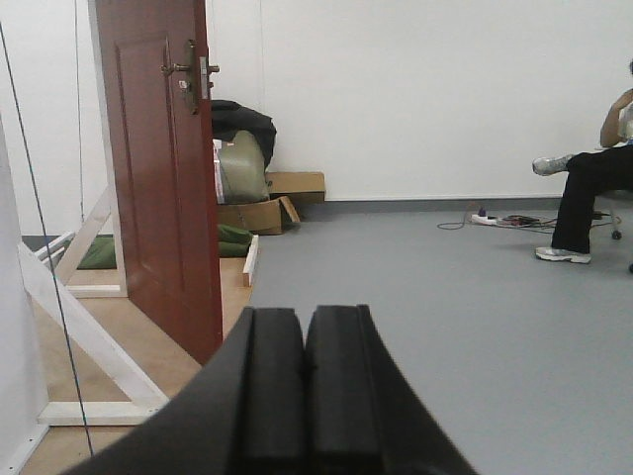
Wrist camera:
The free-standing brown door at (159, 198) lies at roughly 1.84 m from the camera.
From where the picture was taken, the spot at pixel (75, 170) is about 3.39 m away.
The spot at pixel (129, 108) appears at a camera distance of 1.92 m.
From the viewpoint of this photo, the spot at pixel (562, 114) is 3.74 m away.
The real-world distance between the spot at pixel (75, 170) and the spot at pixel (104, 396) is approximately 2.21 m.
